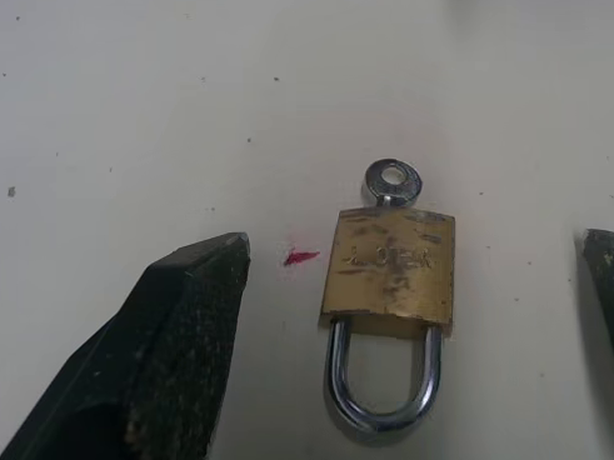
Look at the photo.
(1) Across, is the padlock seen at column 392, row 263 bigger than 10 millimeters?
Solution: Yep.
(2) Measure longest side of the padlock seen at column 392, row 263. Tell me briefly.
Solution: close to 57 millimeters
